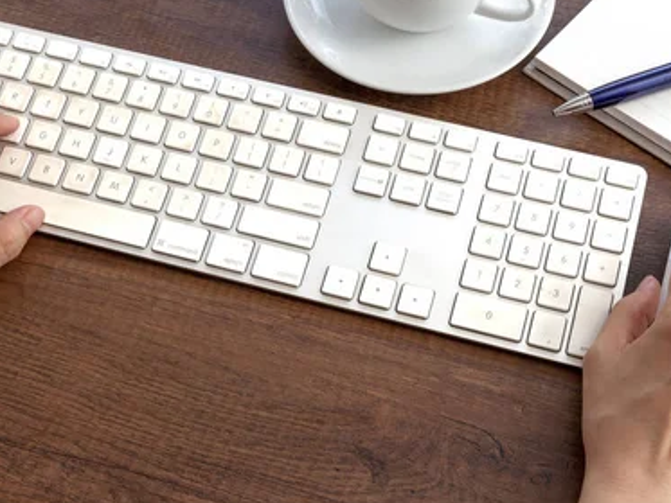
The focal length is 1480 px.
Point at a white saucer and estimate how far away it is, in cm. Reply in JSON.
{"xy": [398, 47], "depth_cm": 82.1}
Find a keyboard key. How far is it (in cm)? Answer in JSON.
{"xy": [53, 207], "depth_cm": 77.8}
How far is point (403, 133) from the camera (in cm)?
79.3
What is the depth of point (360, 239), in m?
0.76
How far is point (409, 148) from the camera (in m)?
0.79
